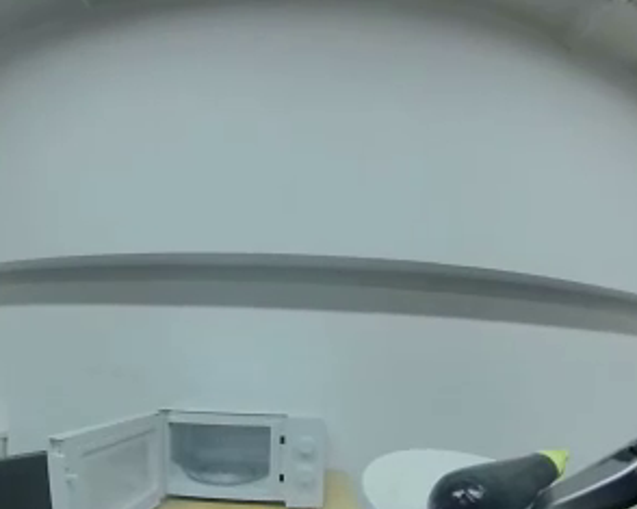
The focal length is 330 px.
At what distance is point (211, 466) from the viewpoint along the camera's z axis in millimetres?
826

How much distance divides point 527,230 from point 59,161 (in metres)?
1.88

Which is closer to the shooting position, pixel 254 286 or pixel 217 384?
pixel 217 384

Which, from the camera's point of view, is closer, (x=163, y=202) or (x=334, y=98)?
(x=163, y=202)

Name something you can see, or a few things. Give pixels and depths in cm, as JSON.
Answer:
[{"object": "microwave", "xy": [230, 453], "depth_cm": 91.4}, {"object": "eggplant", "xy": [488, 499], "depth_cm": 13.6}]

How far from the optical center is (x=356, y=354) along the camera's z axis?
1148 millimetres

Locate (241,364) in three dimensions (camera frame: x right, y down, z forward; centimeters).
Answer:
(-27.7, 38.9, 110.2)

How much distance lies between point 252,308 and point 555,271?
1.18 m

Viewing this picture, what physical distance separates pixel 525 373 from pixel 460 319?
36.9 cm

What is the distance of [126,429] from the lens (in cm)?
56.6

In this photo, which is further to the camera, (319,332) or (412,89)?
(412,89)

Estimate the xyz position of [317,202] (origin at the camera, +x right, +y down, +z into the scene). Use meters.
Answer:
(-0.003, -0.177, 1.151)

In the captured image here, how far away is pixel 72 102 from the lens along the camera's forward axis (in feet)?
4.23

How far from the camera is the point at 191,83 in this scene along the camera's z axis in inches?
51.36

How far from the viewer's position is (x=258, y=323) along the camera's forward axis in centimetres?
116.2

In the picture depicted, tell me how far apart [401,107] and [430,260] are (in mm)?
621

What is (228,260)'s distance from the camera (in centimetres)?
115.7

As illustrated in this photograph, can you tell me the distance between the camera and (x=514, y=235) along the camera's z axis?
1184mm
